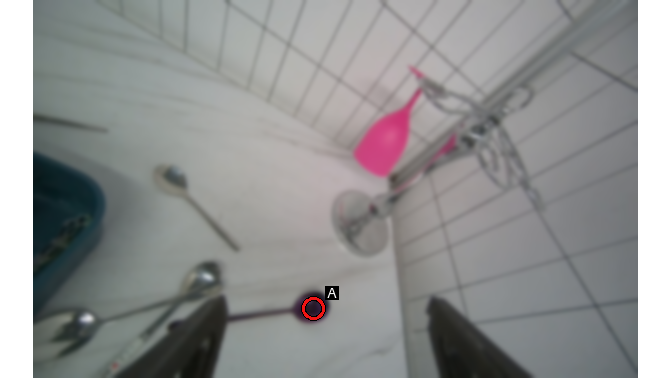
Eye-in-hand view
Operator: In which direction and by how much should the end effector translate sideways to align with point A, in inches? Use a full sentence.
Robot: The lateral shift required before the jaws line up with point A is 0.9 in left.
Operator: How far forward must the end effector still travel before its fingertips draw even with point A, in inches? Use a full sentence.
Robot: Looking down the gripper's axis, the fingertips are behind point A by 5.8 in.
